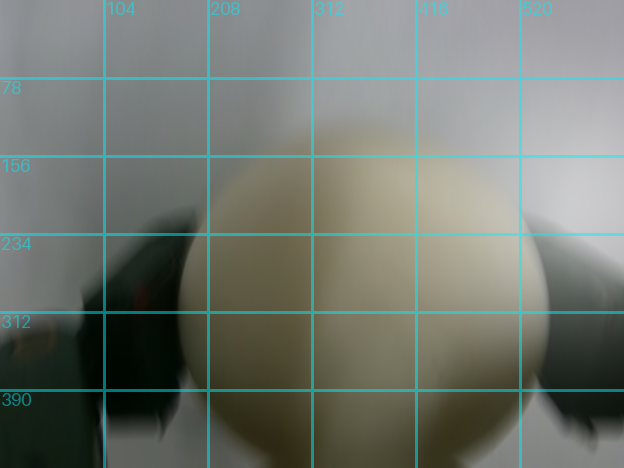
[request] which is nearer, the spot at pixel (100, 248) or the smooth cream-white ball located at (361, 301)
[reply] The smooth cream-white ball located at (361, 301)
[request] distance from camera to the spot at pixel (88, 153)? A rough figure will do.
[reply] 10 centimeters
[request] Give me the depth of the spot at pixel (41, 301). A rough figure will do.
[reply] 11 centimeters
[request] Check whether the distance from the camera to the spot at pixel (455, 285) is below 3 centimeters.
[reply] No
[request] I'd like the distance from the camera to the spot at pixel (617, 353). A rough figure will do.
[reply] 7 centimeters
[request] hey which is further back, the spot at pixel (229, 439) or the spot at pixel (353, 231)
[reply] The spot at pixel (229, 439)
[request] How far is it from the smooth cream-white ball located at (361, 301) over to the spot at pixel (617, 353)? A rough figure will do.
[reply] 4 centimeters
